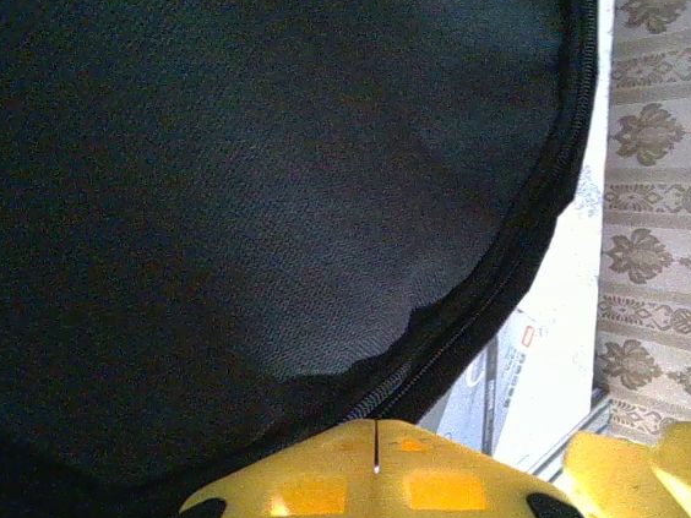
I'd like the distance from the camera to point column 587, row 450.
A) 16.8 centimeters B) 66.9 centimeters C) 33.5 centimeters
A
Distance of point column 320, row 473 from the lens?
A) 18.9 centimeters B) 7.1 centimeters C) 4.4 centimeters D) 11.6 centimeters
B
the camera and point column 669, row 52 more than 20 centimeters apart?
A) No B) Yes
B
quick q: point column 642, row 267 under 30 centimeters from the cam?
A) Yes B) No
B
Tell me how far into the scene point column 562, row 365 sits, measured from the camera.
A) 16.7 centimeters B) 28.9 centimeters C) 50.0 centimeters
C
